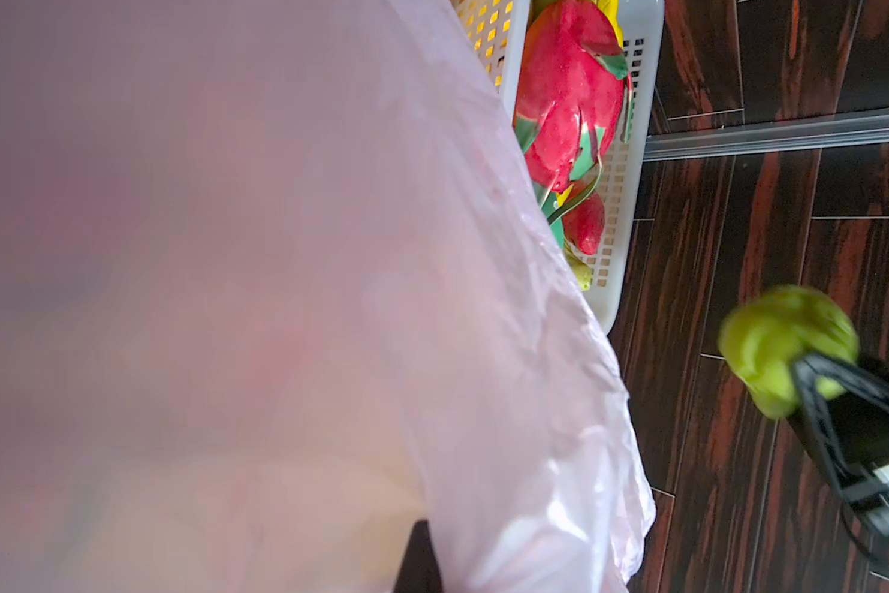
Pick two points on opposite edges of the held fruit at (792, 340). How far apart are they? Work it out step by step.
Actual span ≈ 7.5 cm
Opposite edges: (739, 378), (840, 307)
Span in the image = √((840 - 739)² + (378 - 307)²) = 123 px
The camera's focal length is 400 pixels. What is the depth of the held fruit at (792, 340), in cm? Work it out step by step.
Distance from the camera = focal length × actual span / span in the image = 400 × 7.5 / 123 = 24.4 cm
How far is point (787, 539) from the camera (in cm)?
57.2
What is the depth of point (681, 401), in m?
0.680
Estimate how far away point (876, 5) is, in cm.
43.6
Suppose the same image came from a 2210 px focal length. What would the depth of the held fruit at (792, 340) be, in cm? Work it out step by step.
Distance from the camera = focal length × actual span / span in the image = 2210 × 7.5 / 123 = 134.8 cm
